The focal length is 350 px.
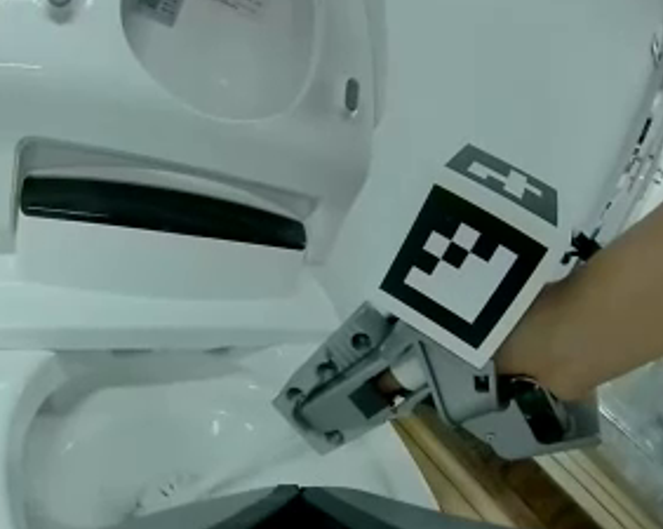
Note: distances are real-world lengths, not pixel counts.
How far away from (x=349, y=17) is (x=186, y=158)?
0.827 feet

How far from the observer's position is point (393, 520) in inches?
2.87

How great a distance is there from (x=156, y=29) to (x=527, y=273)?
15.61 inches

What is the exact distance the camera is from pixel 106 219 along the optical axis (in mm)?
266

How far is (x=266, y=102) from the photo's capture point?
364 mm

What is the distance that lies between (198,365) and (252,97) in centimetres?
31.2

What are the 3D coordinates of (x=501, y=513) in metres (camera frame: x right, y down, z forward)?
(0.387, 0.524, 0.625)

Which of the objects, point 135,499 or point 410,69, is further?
point 410,69

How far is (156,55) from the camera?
0.319 m

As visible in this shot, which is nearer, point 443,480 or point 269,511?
point 269,511

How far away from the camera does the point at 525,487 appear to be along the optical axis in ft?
2.234

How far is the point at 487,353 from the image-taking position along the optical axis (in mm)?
139

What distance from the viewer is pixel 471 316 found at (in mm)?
140

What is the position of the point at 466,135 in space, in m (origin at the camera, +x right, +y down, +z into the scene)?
(0.337, -0.326, 0.862)

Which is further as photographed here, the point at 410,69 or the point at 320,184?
the point at 410,69

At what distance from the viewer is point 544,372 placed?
0.155m

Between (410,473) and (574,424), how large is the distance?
6.71 inches

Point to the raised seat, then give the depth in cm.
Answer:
(48, 29), 19.4 cm
